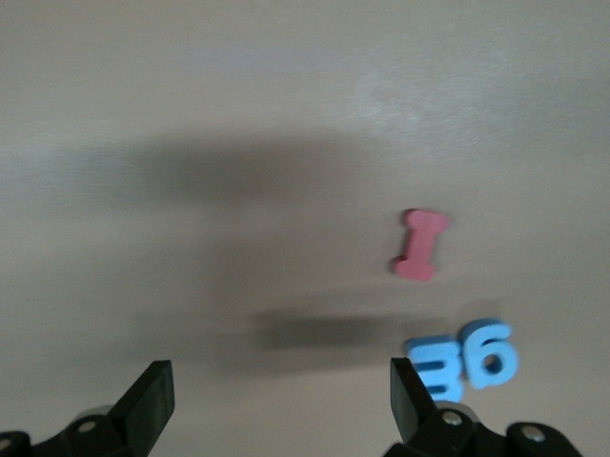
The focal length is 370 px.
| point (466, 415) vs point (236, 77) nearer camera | point (466, 415) |
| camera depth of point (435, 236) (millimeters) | 170 |
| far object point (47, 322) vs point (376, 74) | point (47, 322) |
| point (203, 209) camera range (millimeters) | 172 |
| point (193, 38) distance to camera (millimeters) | 155 |
